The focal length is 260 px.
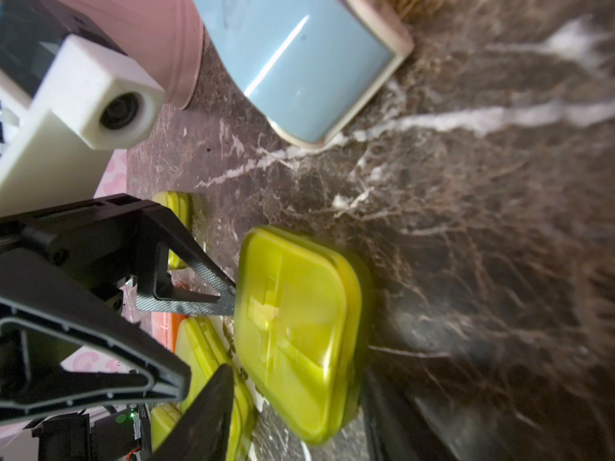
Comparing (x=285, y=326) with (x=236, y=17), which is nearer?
(x=236, y=17)

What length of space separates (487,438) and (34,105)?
17.6 cm

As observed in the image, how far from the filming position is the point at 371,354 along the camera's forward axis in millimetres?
99

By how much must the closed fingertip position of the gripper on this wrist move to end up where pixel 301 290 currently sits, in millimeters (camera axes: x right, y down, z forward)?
(2, -30, 3)

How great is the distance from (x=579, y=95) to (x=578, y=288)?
39mm

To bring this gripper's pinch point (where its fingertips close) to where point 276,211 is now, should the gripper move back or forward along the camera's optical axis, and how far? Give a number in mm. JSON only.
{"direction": "forward", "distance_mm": 46}

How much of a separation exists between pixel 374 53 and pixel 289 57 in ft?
0.071

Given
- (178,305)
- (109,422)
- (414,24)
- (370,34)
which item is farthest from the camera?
(109,422)

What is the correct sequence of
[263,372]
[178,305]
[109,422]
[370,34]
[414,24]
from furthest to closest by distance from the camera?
[109,422], [178,305], [263,372], [414,24], [370,34]

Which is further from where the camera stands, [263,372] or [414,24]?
[263,372]

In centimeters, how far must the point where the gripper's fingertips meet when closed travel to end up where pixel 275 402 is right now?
2.5

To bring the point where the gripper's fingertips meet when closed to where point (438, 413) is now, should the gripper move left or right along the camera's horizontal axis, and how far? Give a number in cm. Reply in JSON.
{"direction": "right", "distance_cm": 4.4}

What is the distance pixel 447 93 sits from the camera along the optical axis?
7.8 centimetres

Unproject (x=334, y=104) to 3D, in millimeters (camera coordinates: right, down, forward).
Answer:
(8, -35, 78)

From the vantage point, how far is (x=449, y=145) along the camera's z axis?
0.255 feet

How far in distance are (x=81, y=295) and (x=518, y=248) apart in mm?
143

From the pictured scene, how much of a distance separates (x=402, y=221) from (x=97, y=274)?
162 millimetres

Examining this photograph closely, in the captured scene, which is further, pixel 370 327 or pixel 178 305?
pixel 178 305

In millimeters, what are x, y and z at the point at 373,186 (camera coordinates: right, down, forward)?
(24, -15, 96)

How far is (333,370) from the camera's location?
0.087 meters

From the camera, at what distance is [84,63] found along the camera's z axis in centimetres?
8.5

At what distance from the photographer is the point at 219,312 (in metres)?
0.155

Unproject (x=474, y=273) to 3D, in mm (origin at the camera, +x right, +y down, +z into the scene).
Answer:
(46, 11, 74)

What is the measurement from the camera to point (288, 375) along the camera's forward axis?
0.102 m

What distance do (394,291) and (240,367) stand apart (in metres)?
0.132

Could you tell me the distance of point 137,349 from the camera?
0.093 meters

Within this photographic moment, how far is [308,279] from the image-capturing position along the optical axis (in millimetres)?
96
